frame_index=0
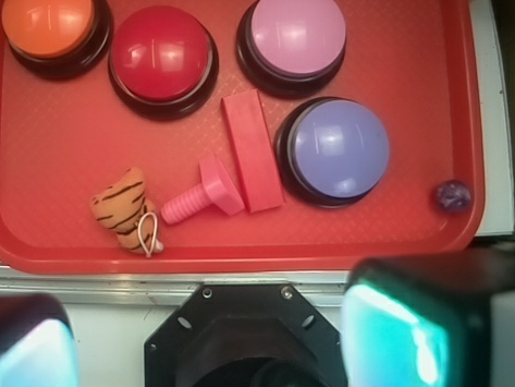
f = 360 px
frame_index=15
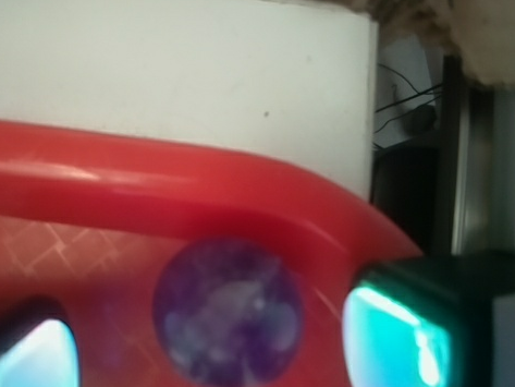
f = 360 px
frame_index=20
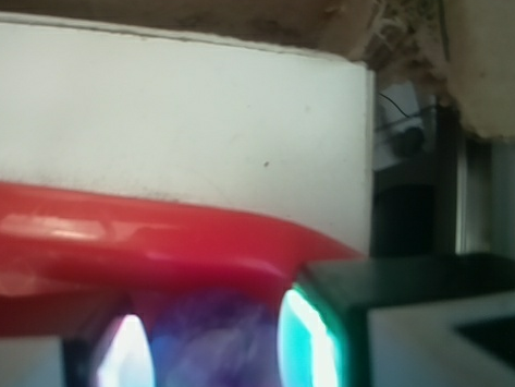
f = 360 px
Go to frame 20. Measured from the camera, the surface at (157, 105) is 3.4 in away.
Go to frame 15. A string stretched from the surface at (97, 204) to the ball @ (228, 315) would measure 1.3 in.
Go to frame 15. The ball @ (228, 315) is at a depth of 2.3 in.
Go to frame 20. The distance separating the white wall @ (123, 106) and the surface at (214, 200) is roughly 1.2 in.
